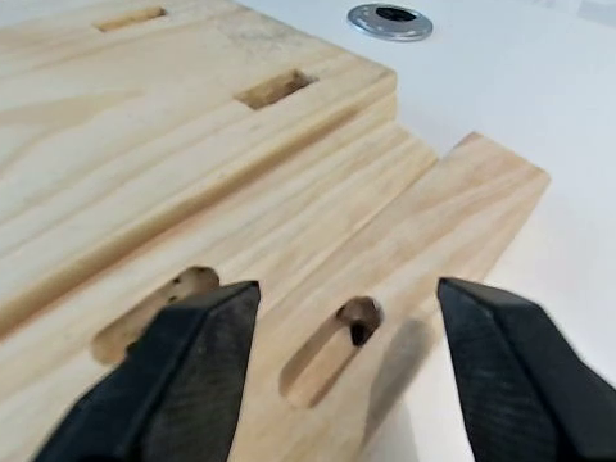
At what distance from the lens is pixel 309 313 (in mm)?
100

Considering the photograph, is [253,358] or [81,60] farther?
[81,60]

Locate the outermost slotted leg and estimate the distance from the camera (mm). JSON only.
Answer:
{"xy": [444, 229], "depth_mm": 124}

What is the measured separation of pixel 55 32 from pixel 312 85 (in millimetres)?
113

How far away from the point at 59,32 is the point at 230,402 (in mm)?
181

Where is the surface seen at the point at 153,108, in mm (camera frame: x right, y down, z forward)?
(-54, -42, 147)

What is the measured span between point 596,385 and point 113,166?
130mm

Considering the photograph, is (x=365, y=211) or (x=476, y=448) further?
(x=365, y=211)

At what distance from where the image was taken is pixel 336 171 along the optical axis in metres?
0.14

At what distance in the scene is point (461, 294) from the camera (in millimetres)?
84

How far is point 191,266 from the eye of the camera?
10.6cm

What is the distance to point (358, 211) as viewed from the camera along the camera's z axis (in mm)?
127

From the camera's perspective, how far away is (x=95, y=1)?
0.21 metres

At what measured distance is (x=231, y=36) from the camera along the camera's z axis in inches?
7.61

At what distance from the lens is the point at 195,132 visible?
5.48 inches

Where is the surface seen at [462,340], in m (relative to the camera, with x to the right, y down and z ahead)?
(0.034, 0.024, 0.082)

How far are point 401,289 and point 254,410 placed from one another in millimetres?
51
